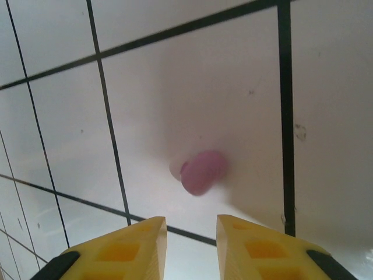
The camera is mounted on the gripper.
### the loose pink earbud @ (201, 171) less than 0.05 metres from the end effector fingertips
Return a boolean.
true

